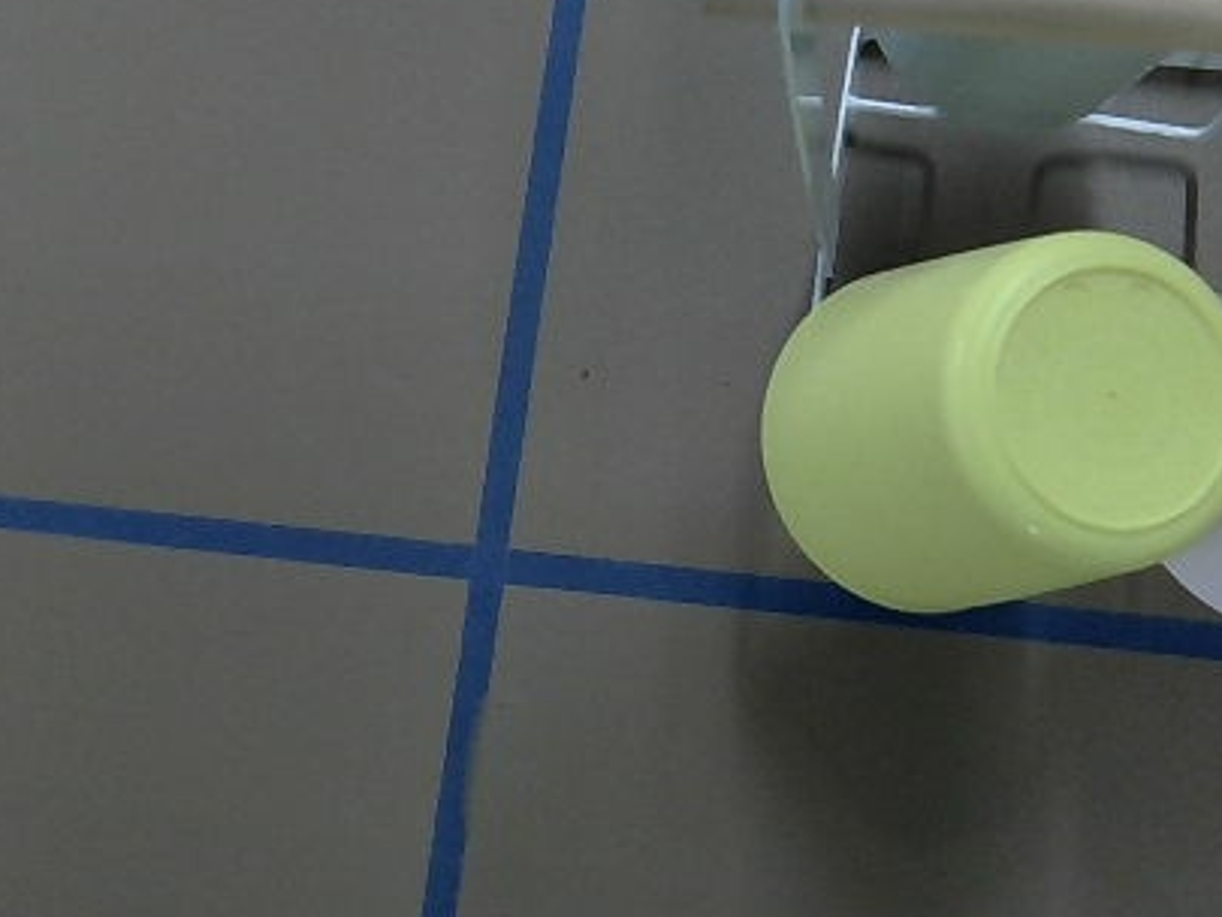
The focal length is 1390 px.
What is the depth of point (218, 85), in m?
0.438
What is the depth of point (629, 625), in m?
0.389
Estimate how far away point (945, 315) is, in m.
0.234
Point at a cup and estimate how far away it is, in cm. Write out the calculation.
Location: (1012, 420)
Edges: (968, 255), (1048, 590)
Span in pixels = √((1048 − 968)² + (590 − 255)²) = 344 px
Real span ≈ 5.9 cm
Depth = focal length × real span / span in pixels = 1390 × 5.9 / 344 = 23.8 cm
